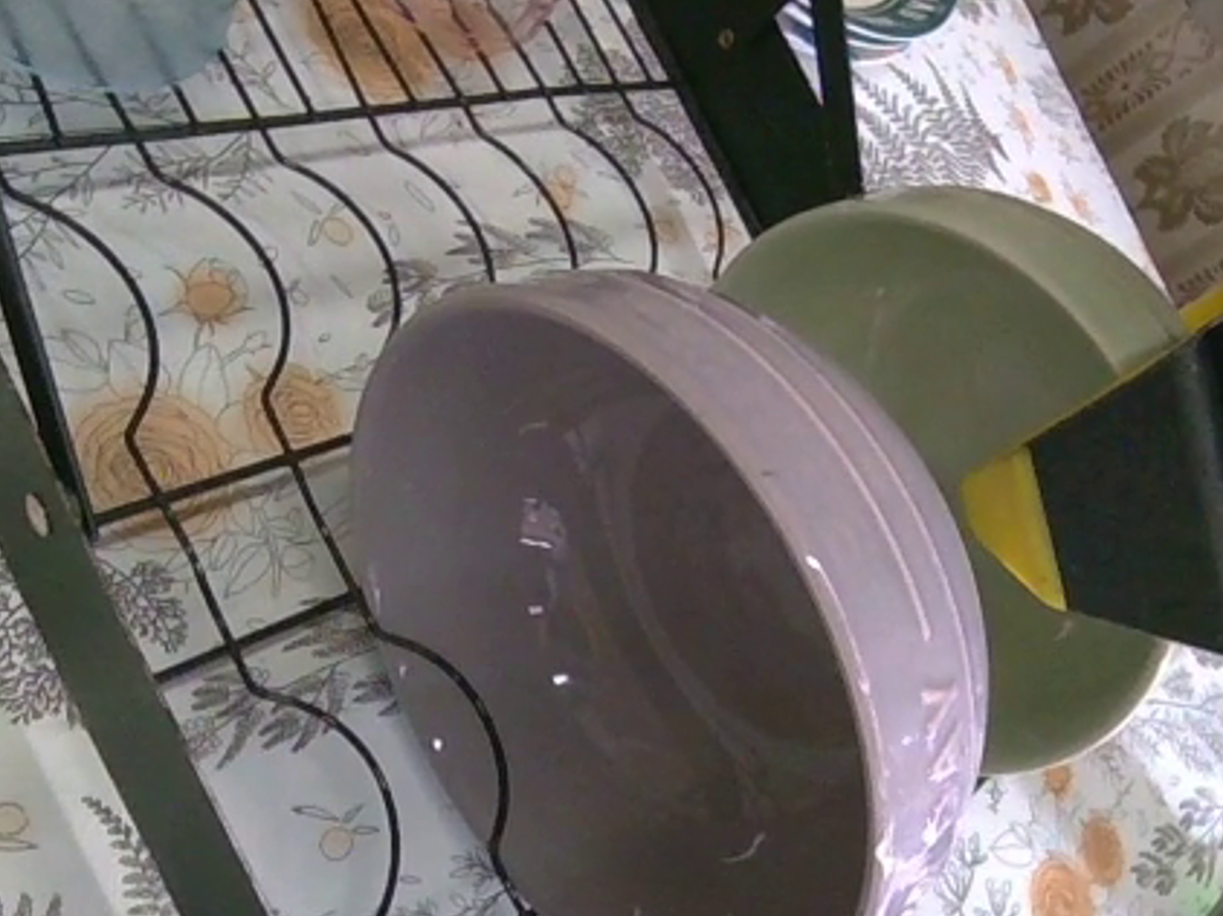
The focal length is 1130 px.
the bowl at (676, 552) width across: 0.137 m
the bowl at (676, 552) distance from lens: 0.260 m
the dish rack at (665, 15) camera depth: 0.404 m
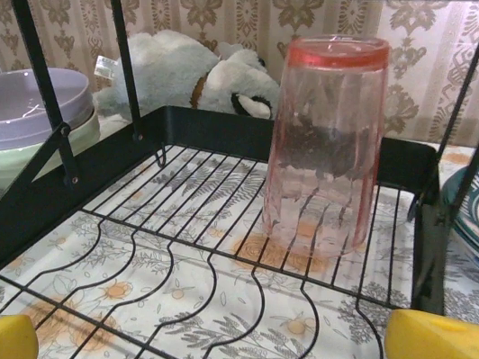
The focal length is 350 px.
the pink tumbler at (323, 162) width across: 0.068 m
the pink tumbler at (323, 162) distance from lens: 0.228 m
